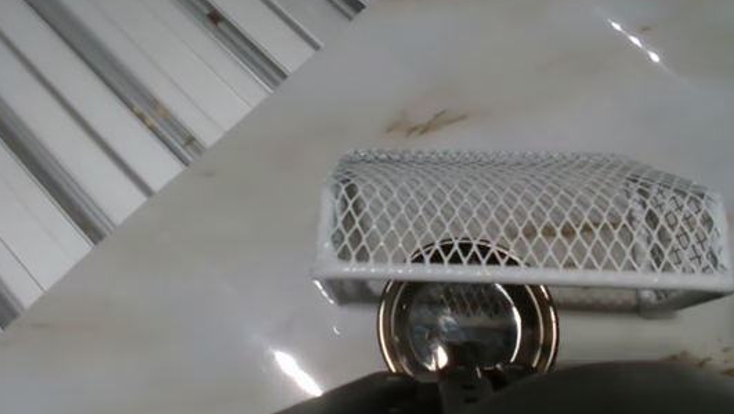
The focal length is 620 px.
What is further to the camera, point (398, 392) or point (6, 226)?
point (6, 226)

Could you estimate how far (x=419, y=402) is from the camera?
13.3 cm

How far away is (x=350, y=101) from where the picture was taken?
0.820 ft

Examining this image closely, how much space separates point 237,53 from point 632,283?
0.581 feet

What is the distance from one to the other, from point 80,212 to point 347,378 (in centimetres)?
12.1

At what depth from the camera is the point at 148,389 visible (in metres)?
0.220

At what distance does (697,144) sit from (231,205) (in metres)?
0.179

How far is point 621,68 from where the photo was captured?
0.822 feet

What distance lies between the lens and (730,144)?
0.789 ft

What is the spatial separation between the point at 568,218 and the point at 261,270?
4.46 inches

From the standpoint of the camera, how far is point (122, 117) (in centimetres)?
25.3

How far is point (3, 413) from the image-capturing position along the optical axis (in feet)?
0.720

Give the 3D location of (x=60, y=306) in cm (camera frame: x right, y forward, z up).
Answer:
(-11.3, 23.0, -3.7)

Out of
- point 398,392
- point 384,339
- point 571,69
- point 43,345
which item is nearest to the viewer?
point 398,392

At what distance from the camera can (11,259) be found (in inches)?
9.33

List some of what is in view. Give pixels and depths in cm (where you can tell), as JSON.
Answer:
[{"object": "white wire-mesh basket", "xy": [523, 226]}, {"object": "plate", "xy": [467, 326], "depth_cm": 21.0}]

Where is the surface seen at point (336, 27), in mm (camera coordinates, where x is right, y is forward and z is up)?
(-13, 262, 75)

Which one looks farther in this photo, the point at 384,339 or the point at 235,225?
the point at 235,225
